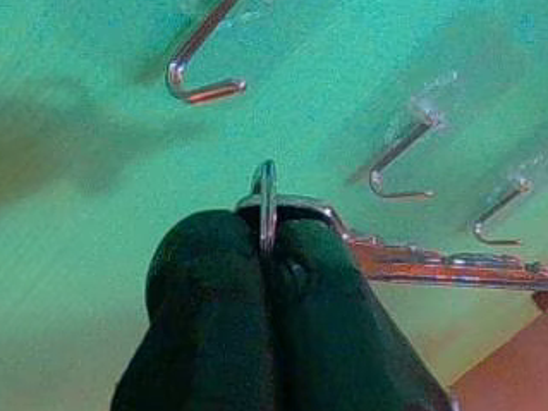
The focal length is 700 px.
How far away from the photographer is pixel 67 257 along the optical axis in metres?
0.161

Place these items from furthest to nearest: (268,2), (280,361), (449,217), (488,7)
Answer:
(449,217) > (488,7) > (268,2) > (280,361)

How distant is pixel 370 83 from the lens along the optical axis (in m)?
0.172

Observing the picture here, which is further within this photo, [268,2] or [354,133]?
[354,133]

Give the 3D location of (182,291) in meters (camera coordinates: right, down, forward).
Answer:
(-0.010, 0.009, 0.075)

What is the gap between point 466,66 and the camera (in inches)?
7.43

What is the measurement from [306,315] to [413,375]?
0.012 metres

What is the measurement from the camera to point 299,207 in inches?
4.37

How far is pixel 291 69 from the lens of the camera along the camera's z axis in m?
0.151

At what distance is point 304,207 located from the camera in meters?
0.112

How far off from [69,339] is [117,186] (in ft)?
0.201

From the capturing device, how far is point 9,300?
0.161 metres

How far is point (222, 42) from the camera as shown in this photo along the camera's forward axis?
133 mm

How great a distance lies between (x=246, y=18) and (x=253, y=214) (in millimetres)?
43

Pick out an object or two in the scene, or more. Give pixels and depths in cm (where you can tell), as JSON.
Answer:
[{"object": "keys", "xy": [414, 267]}, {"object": "key ring", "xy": [263, 205]}, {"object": "wall hook", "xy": [194, 40], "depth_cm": 12.9}]

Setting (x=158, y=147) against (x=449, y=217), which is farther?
(x=449, y=217)

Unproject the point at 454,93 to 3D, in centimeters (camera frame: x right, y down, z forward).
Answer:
(4.9, -3.1, 19.7)

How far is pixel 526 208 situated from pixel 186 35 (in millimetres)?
221
